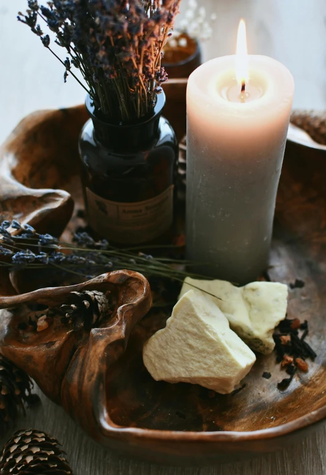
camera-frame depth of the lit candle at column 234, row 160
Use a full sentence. From the viewpoint of this photo, the lit candle at column 234, row 160 is 535 mm away.
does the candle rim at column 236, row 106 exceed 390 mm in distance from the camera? yep
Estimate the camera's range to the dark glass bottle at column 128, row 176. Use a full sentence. The distance from the camera to the dark glass bottle at column 128, row 176 is 577 mm.
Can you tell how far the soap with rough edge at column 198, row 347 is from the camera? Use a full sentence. Judging by eye, the soap with rough edge at column 198, row 347 is 544 mm from the camera.
